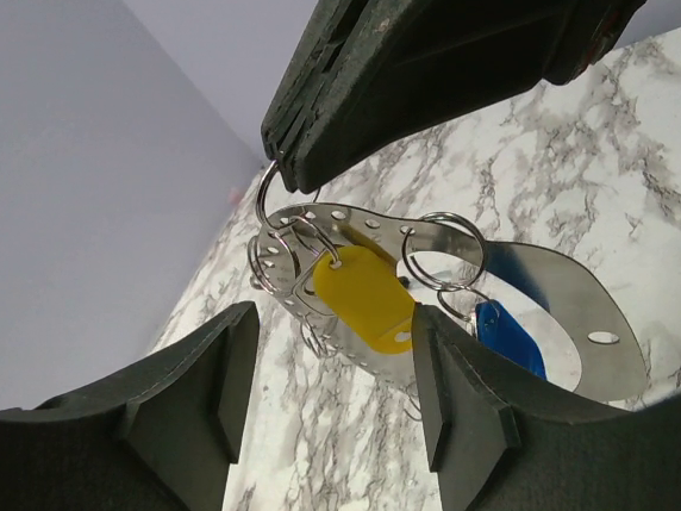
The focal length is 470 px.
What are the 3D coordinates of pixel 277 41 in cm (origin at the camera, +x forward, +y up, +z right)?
(73.4, 33.6, -9.8)

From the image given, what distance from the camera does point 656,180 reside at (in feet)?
1.310

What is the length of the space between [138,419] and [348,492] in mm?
346

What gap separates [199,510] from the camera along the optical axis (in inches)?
3.86

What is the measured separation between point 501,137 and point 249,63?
45.0cm

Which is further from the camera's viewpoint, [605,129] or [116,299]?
[116,299]

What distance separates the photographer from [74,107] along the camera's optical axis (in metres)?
0.681

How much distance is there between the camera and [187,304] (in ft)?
2.428

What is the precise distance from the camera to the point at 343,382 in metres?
0.451

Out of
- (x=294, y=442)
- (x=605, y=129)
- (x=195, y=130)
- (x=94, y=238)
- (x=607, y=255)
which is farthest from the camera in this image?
(x=195, y=130)

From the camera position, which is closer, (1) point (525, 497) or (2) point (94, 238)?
(1) point (525, 497)

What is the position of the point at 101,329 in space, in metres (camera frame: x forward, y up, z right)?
(0.677, -0.106, -0.343)

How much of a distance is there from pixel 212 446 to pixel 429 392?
0.189 ft

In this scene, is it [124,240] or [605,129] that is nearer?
[605,129]

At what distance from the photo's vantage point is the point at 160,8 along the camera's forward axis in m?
0.754

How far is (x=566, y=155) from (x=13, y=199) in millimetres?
672

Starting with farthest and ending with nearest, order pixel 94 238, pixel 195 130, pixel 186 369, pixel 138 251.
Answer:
pixel 195 130
pixel 138 251
pixel 94 238
pixel 186 369

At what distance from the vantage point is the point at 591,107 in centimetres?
50.9

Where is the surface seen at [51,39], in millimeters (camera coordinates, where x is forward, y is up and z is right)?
(668, 305, -409)

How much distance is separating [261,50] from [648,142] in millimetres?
577

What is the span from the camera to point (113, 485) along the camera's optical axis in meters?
0.065

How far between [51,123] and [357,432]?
59.3 cm

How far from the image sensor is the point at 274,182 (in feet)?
2.820
